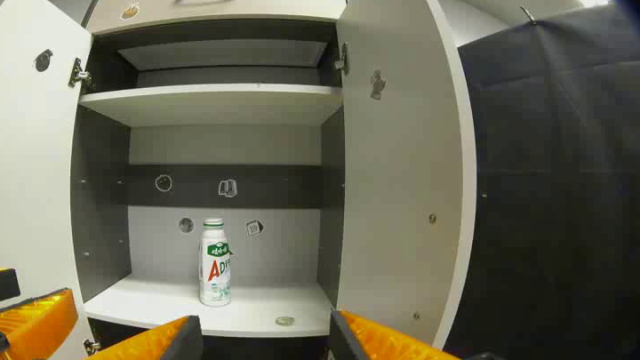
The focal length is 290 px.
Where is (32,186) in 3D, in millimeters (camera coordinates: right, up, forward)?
(-397, -5, 244)

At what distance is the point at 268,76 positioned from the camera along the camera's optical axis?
68.1cm

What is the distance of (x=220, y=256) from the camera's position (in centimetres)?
49.5

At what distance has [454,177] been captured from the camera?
0.19 metres

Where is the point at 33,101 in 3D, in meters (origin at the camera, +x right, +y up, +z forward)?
(-0.390, 0.137, 0.229)

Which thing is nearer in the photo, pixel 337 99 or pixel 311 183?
pixel 337 99

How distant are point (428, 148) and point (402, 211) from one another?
3.01 inches

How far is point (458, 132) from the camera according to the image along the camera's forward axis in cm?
18.6

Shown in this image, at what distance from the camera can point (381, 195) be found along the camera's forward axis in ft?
1.03

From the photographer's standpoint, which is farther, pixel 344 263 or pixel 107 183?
pixel 107 183

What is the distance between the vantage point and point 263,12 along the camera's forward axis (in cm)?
41.0

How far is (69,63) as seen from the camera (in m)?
0.30

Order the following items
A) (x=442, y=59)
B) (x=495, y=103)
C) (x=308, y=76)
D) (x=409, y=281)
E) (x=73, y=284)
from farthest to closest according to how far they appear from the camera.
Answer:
(x=495, y=103) → (x=308, y=76) → (x=73, y=284) → (x=409, y=281) → (x=442, y=59)

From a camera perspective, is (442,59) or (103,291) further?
(103,291)

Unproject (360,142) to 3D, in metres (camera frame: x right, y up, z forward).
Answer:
(0.056, 0.057, 0.383)

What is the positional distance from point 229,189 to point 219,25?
41.8cm

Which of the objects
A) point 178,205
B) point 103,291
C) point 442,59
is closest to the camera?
point 442,59

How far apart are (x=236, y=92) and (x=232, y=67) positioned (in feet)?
0.97

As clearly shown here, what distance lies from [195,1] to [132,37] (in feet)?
0.50

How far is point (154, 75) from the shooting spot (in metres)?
0.62

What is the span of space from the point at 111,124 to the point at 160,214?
27.7 centimetres

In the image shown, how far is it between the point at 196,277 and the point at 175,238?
12.6 centimetres

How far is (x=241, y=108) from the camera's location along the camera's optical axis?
1.700 ft
